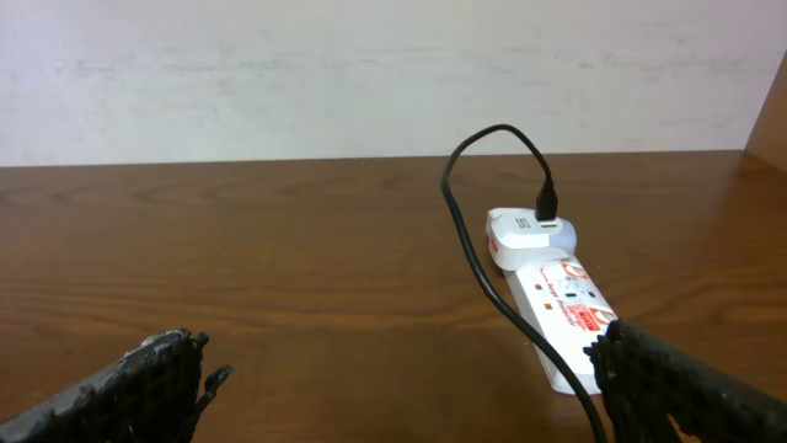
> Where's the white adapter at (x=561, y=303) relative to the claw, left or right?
Right.
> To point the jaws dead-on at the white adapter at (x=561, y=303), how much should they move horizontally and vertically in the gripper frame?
Right 0.13 m, then down 0.11 m.
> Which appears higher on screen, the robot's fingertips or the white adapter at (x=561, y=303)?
The white adapter at (x=561, y=303).
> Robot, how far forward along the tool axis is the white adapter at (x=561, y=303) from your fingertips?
0.18 m.
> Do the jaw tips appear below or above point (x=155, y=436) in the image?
Above.
